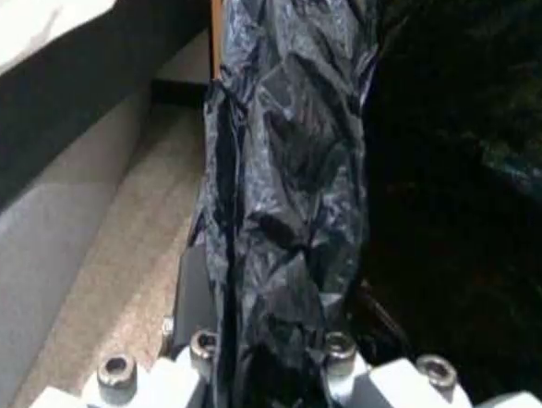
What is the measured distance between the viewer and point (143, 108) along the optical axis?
3.404 ft

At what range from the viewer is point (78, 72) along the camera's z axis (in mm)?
530

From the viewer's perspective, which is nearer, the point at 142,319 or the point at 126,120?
the point at 142,319

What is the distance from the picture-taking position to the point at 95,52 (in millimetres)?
552

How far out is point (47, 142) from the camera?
0.501 meters

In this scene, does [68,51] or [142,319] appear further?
[142,319]

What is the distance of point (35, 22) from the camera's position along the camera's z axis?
0.390 metres

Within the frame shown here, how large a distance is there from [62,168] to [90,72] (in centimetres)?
10.8

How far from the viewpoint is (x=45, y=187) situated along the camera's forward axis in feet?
1.759

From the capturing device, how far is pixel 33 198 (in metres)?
0.510

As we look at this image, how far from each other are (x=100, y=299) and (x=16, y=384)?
0.529 feet

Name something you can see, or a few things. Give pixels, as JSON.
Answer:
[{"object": "wrinkly black liner", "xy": [301, 86]}]

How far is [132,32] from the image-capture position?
633 mm

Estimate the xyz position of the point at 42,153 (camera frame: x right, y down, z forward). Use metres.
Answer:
(-0.264, -0.045, 0.496)

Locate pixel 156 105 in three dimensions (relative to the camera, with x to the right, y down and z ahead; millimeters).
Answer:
(-296, -190, 1146)

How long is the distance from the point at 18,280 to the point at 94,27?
0.246 metres

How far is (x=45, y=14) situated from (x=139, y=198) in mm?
450
